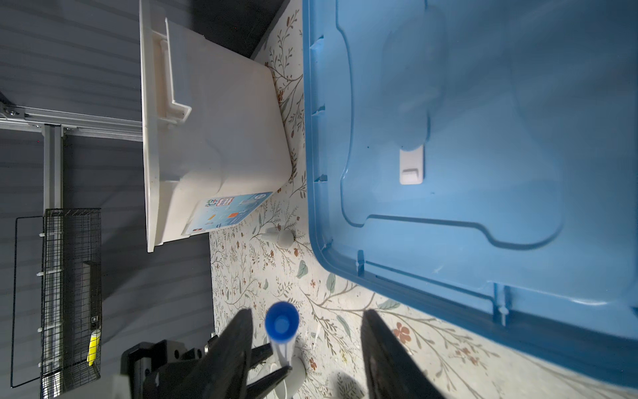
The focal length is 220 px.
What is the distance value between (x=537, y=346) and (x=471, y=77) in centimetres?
14.6

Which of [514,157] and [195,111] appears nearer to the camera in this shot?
[514,157]

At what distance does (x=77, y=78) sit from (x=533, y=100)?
2.440ft

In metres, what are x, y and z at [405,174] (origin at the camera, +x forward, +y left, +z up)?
(0.178, -0.078, 0.015)

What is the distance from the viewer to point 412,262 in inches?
6.96

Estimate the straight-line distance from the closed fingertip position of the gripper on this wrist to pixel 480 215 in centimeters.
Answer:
12.4

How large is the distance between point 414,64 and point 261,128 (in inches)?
7.64

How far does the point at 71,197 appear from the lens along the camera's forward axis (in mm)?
614

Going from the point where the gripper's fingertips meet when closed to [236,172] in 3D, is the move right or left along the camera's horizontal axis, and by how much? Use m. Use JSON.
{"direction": "left", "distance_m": 0.081}

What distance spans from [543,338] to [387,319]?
0.106 metres

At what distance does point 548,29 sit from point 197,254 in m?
0.877

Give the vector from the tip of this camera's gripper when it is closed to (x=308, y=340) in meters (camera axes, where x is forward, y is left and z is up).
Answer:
(0.211, -0.003, -0.136)

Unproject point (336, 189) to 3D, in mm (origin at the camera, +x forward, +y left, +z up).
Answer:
(244, -32, 5)

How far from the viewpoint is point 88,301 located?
504mm

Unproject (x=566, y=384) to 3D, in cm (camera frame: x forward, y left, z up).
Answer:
(11.7, -13.5, -9.3)

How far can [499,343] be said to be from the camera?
0.403 feet

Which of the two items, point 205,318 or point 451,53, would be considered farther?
point 205,318

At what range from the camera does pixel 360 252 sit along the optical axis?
218 millimetres

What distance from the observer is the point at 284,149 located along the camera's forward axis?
0.316 metres

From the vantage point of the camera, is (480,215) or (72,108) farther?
(72,108)

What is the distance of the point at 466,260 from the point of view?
0.147m

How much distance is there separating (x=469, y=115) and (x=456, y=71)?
0.029m

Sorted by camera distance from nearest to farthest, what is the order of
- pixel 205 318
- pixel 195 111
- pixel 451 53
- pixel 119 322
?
1. pixel 451 53
2. pixel 195 111
3. pixel 119 322
4. pixel 205 318

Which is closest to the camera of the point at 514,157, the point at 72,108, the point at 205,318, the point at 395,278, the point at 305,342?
the point at 514,157

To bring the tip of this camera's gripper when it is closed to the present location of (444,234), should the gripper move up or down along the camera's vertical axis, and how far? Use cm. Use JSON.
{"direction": "up", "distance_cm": 2.4}

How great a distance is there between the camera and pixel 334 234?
0.820 ft

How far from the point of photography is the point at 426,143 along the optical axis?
16.5 cm
